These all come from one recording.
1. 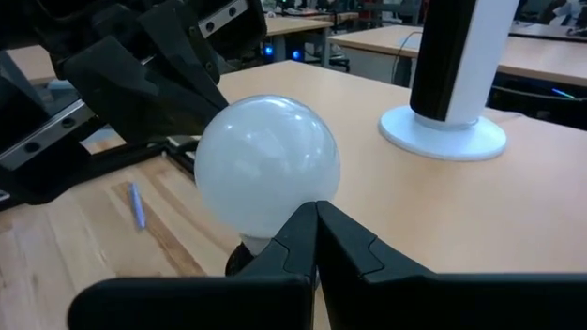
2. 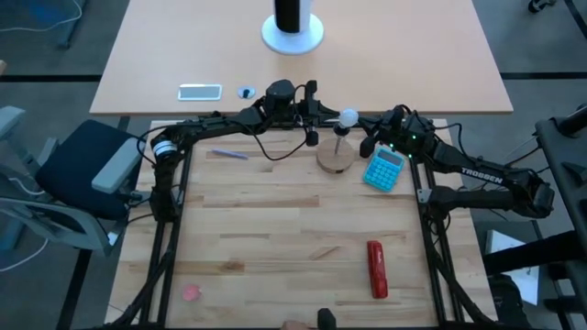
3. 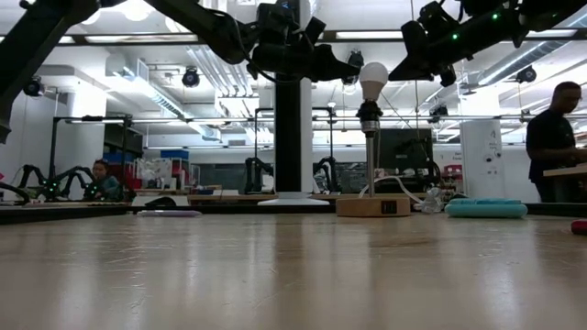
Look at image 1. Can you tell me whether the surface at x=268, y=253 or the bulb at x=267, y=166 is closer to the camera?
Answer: the surface at x=268, y=253
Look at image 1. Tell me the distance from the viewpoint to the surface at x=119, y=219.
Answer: 506 mm
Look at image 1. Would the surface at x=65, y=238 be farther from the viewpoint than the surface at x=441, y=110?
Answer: no
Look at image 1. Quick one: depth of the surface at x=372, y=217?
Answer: 509 mm
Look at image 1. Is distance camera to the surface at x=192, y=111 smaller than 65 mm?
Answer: no
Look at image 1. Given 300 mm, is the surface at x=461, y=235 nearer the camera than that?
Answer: no
